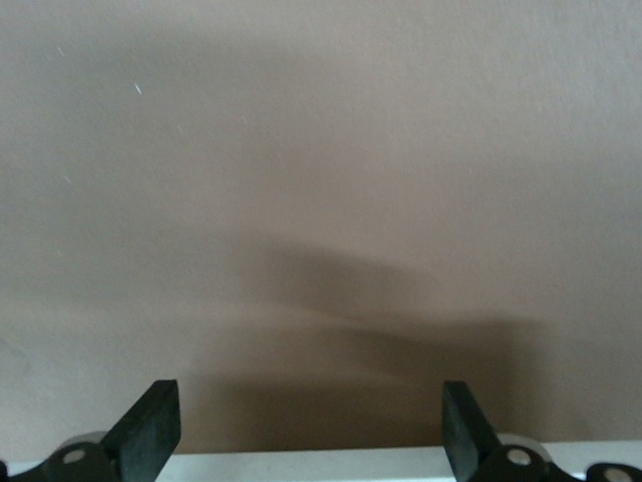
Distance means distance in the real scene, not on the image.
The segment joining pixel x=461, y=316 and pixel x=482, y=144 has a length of 0.08 meters.
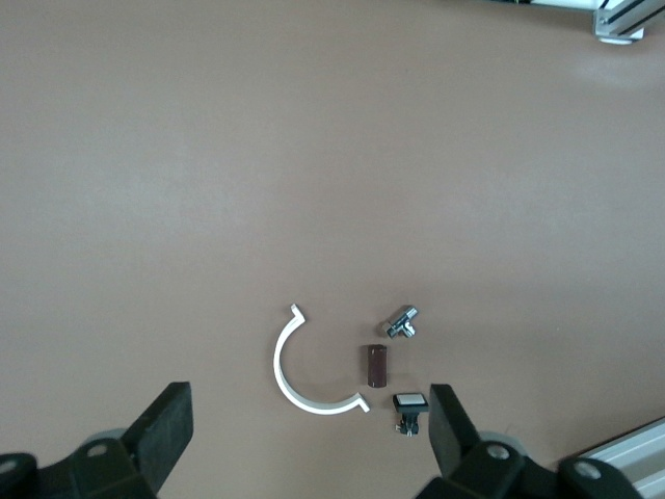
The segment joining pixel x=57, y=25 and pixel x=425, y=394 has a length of 0.78 meters.
